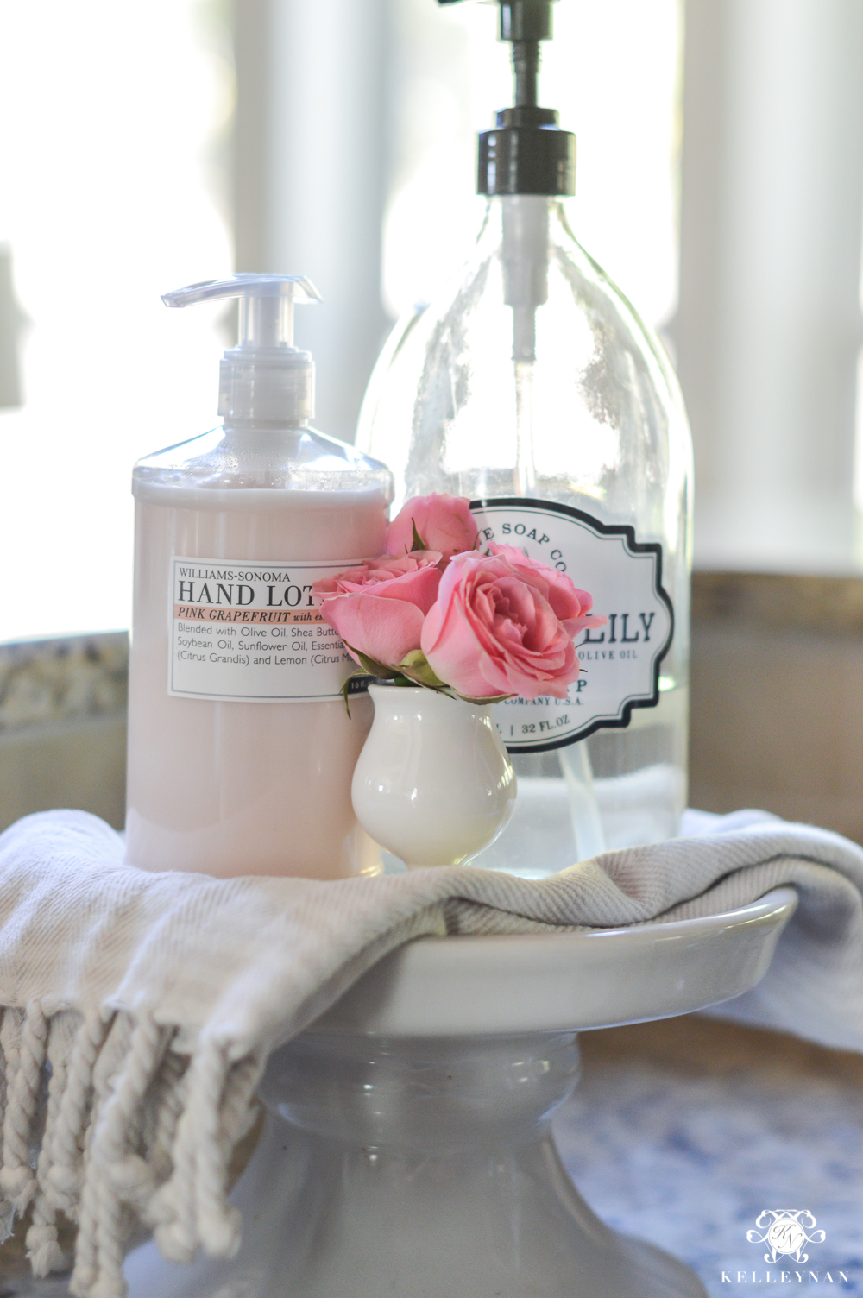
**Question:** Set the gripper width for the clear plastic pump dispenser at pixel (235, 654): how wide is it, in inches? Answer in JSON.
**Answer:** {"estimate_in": 2.4}

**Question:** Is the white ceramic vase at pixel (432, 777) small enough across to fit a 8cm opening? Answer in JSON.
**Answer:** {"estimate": true}

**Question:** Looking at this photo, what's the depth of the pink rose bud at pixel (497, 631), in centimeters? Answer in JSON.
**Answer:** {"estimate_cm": 53.2}

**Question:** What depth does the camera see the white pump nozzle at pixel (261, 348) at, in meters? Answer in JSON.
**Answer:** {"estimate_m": 0.594}

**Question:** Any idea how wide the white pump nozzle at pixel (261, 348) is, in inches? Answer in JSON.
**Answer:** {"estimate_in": 1.8}

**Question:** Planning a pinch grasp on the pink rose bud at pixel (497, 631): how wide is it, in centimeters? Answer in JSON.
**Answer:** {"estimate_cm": 4.6}

